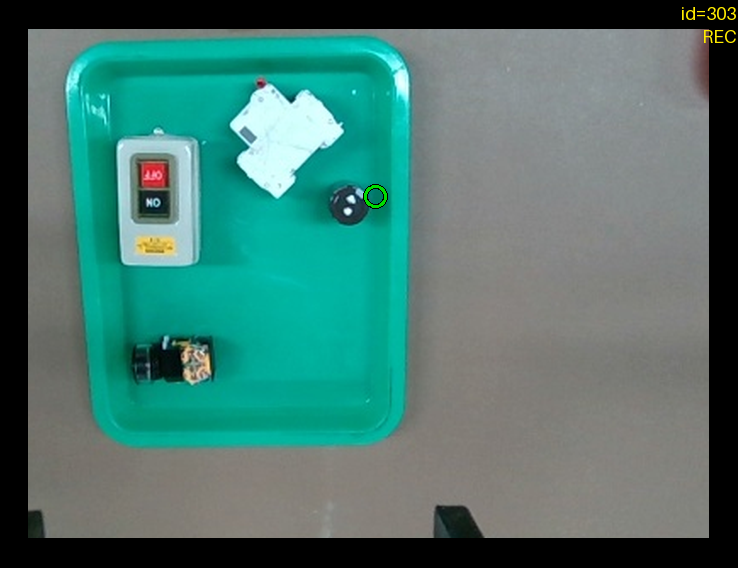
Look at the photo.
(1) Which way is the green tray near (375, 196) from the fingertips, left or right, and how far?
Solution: right: 0.084 m
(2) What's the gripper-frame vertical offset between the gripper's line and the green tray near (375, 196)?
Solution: up: 0.091 m
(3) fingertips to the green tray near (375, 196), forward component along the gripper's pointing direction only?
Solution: 0.388 m
